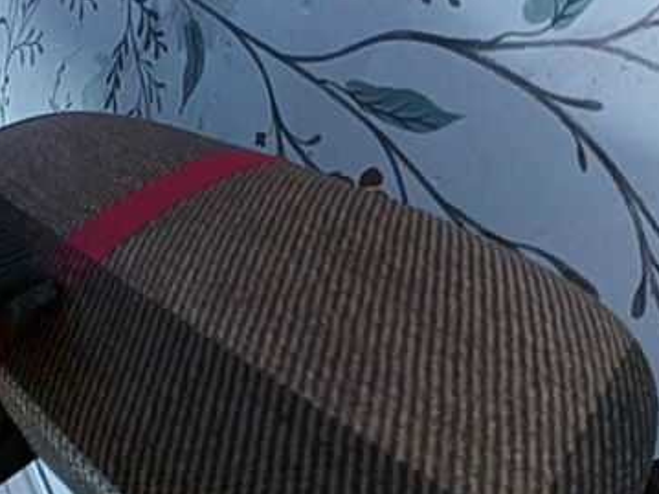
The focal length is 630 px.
distance from camera to the brown red-banded case at 323,357 ... 2.6 inches
measured distance the spot at pixel 599,52 to the brown red-banded case at 323,357 ... 3.0 inches
3D distance between the spot at pixel 603,70 and the spot at pixel 461,267 ... 2.0 inches
depth separation the spot at pixel 305,179 to the spot at pixel 230,118 ... 2.6 inches
